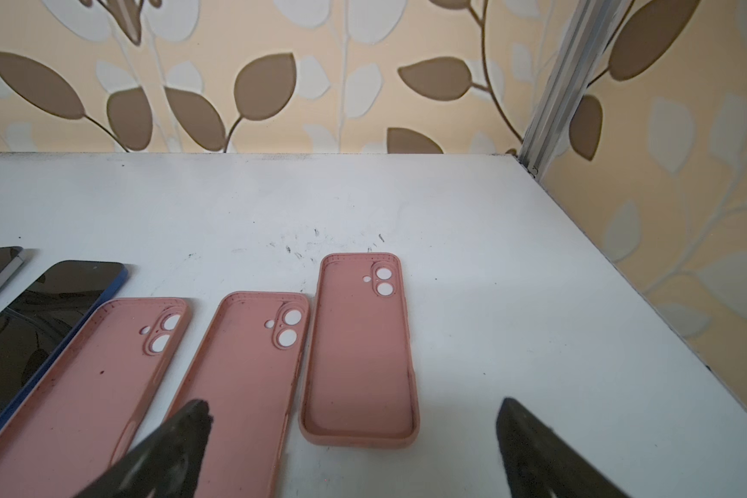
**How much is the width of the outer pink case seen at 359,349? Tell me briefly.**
About 7.4 centimetres.

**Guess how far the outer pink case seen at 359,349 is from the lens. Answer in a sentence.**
I'd say 21.2 centimetres.

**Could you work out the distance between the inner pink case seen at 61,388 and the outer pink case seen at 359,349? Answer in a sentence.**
My estimate is 20.3 centimetres.

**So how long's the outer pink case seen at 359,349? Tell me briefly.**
About 15.3 centimetres.

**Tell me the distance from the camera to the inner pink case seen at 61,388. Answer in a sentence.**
The camera is 19.4 centimetres from the inner pink case seen at 61,388.

